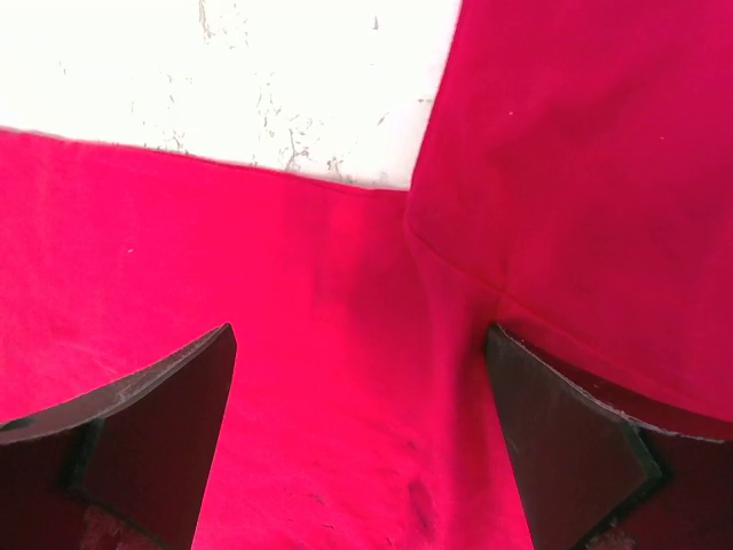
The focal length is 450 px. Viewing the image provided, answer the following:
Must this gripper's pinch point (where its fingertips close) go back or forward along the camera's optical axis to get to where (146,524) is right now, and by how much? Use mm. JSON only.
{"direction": "back", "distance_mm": 59}

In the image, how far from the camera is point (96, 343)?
0.797ft

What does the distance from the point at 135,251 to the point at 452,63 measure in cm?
16.9

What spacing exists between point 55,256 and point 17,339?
7.5 centimetres

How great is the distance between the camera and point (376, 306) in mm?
167

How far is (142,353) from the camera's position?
22.8cm

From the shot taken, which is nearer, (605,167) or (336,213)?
(605,167)

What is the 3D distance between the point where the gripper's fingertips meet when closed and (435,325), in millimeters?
28

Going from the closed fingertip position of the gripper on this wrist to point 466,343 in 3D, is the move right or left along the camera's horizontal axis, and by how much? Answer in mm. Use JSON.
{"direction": "right", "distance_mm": 37}

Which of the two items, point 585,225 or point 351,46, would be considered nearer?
point 585,225

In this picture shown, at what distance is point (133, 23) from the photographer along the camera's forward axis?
19.6cm

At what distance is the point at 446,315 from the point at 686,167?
81 mm

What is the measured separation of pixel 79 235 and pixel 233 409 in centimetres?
12.5

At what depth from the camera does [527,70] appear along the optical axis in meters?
0.13

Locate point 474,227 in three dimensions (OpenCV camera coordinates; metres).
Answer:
(0.036, -0.016, 0.147)

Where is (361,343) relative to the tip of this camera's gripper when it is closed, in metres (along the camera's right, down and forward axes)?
(0.001, 0.005, 0.023)

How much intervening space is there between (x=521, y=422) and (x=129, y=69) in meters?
0.22

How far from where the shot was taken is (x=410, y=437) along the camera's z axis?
0.17m

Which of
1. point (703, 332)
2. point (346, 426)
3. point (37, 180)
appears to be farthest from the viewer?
point (37, 180)

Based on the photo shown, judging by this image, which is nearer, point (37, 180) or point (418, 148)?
point (418, 148)

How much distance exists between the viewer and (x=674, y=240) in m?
0.12

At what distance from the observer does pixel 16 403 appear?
291 mm

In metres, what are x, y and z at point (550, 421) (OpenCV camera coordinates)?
(0.042, 0.032, 0.100)

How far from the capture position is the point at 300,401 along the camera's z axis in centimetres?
18.9

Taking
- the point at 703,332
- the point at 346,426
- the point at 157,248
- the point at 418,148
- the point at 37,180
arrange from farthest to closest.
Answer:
the point at 37,180 → the point at 157,248 → the point at 346,426 → the point at 418,148 → the point at 703,332

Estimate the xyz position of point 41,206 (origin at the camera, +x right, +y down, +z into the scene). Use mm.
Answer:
(-178, -38, 244)

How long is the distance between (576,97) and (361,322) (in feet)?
0.34
